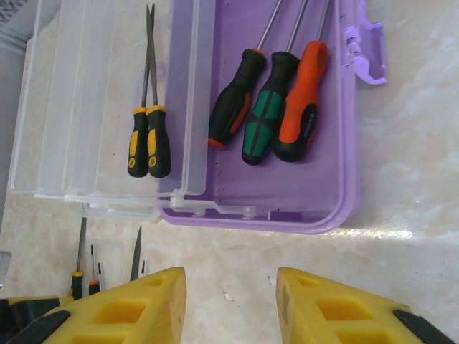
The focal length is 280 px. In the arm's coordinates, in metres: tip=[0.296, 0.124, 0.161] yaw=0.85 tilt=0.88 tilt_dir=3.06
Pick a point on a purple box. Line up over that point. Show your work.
Purple box: pixel (348, 142)
Spot straight below the gripper: (345, 254)
Offset right in the picture ≈ 0.025 m
Offset up in the picture ≈ 0.064 m
Picture right, in the arm's axes = (cos(yaw), sin(yaw)) = (cos(0.85), sin(0.85)) = (0.660, 0.751)
Picture up, in the arm's axes = (-sin(yaw), cos(yaw)) = (-0.751, 0.660)
Move = offset right × picture right + offset up × picture up = 0.025 × (0.660, 0.751) + 0.064 × (-0.751, 0.660) = (-0.032, 0.061) m
Goal = tip + move = (0.296, 0.124) + (-0.032, 0.061) = (0.264, 0.185) m
Distance to move = √((-0.032)² + 0.061²) = 0.069 m
Already lined up (within 0.02 m)? 0.069 ≥ 0.02, so no
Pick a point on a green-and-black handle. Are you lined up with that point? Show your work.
Green-and-black handle: pixel (267, 107)
Spot straight below the gripper: (345, 254)
Offset right in the picture ≈ -0.045 m
Offset up in the picture ≈ 0.121 m
Picture right, in the arm's axes = (cos(yaw), sin(yaw)) = (cos(0.85), sin(0.85)) = (0.660, 0.751)
Picture up, in the arm's axes = (-sin(yaw), cos(yaw)) = (-0.751, 0.660)
Move = offset right × picture right + offset up × picture up = -0.045 × (0.660, 0.751) + 0.121 × (-0.751, 0.660) = (-0.121, 0.046) m
Goal = tip + move = (0.296, 0.124) + (-0.121, 0.046) = (0.175, 0.170) m
Distance to move = √((-0.121)² + 0.046²) = 0.129 m
Lined up (within 0.02 m)? 0.129 ≥ 0.02, so no
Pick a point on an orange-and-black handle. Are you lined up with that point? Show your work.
Orange-and-black handle: pixel (301, 93)
Spot straight below the gripper: (345, 254)
Offset right in the picture ≈ -0.015 m
Offset up in the picture ≈ 0.125 m
Picture right, in the arm's axes = (cos(yaw), sin(yaw)) = (cos(0.85), sin(0.85)) = (0.660, 0.751)
Picture up, in the arm's axes = (-sin(yaw), cos(yaw)) = (-0.751, 0.660)
Move = offset right × picture right + offset up × picture up = -0.015 × (0.660, 0.751) + 0.125 × (-0.751, 0.660) = (-0.104, 0.071) m
Goal = tip + move = (0.296, 0.124) + (-0.104, 0.071) = (0.192, 0.195) m
Distance to move = √((-0.104)² + 0.071²) = 0.126 m
Lined up (within 0.02 m)? 0.126 ≥ 0.02, so no
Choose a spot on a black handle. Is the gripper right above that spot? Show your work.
Black handle: pixel (231, 97)
Spot straight below the gripper: (345, 254)
Offset right in the picture ≈ -0.081 m
Offset up in the picture ≈ 0.141 m
Picture right, in the arm's axes = (cos(yaw), sin(yaw)) = (cos(0.85), sin(0.85)) = (0.660, 0.751)
Picture up, in the arm's axes = (-sin(yaw), cos(yaw)) = (-0.751, 0.660)
Move = offset right × picture right + offset up × picture up = -0.081 × (0.660, 0.751) + 0.141 × (-0.751, 0.660) = (-0.159, 0.032) m
Goal = tip + move = (0.296, 0.124) + (-0.159, 0.032) = (0.137, 0.156) m
Distance to move = √((-0.159)² + 0.032²) = 0.162 m
Lined up (within 0.02 m)? 0.162 ≥ 0.02, so no
